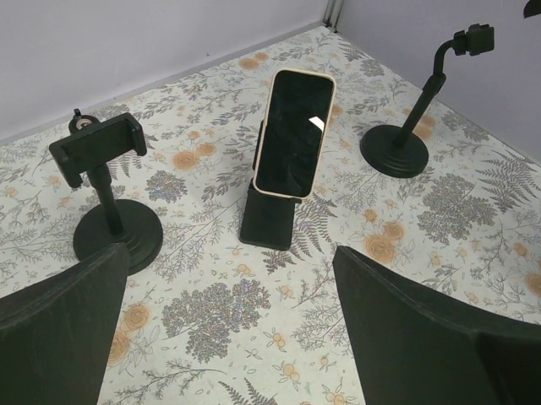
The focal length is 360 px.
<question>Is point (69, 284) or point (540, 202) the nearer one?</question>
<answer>Point (69, 284)</answer>
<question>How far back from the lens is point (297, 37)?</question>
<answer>82.2 centimeters</answer>
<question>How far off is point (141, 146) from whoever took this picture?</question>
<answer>30.8 centimeters</answer>
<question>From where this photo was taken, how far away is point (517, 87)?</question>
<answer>71.4 centimeters</answer>
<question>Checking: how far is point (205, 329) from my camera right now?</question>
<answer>41.2 centimeters</answer>
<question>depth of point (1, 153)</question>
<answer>50.9 centimeters</answer>
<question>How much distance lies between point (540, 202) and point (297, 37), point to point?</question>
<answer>56.2 centimeters</answer>
